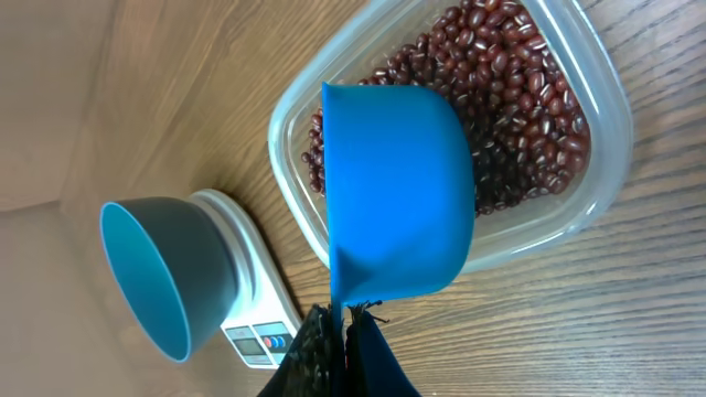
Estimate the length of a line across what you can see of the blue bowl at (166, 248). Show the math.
Real size ≈ 13.9 cm
Opposite edges: (136, 199), (210, 336)
Size in pixels = √((210 - 136)² + (336 - 199)²) = 156 px
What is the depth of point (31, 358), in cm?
79.5
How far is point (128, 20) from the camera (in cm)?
42.2
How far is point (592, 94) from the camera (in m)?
0.106
